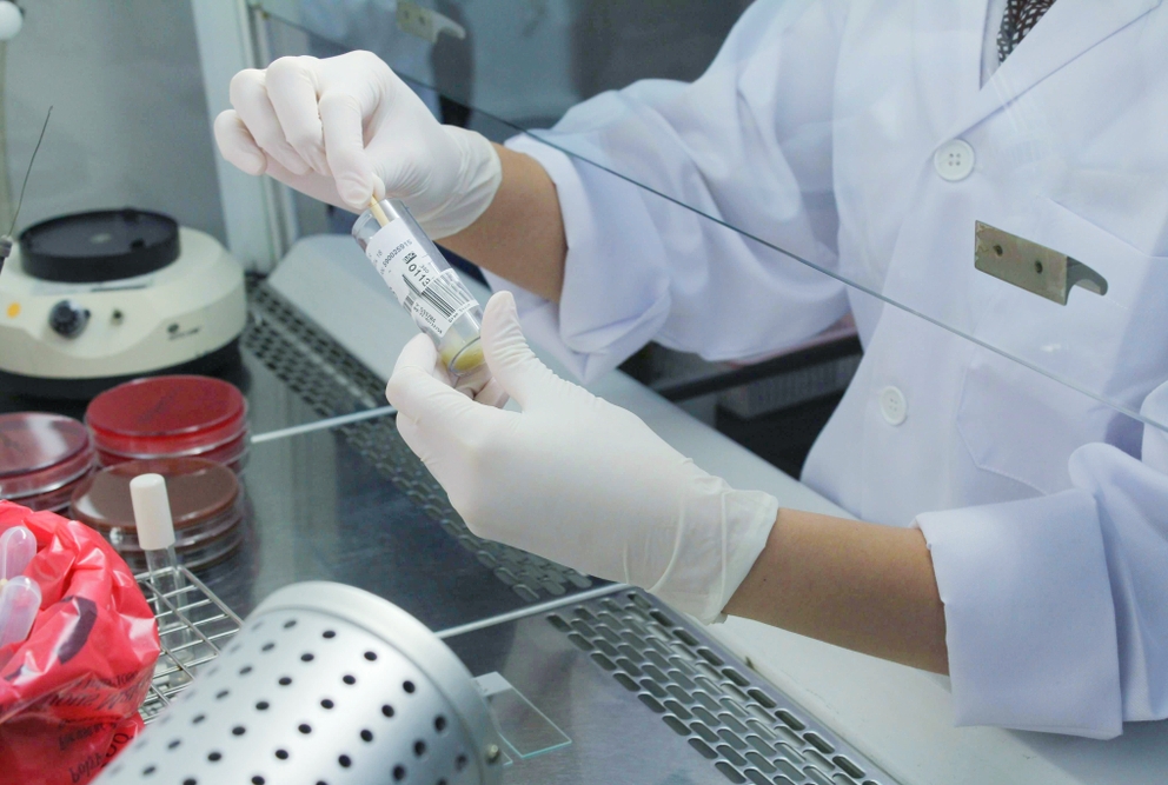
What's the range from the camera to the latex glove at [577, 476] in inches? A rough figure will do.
29 inches
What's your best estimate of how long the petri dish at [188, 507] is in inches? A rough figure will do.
4 inches
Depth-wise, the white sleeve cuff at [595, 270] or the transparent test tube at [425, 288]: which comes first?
The transparent test tube
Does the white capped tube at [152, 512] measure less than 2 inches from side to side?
Yes
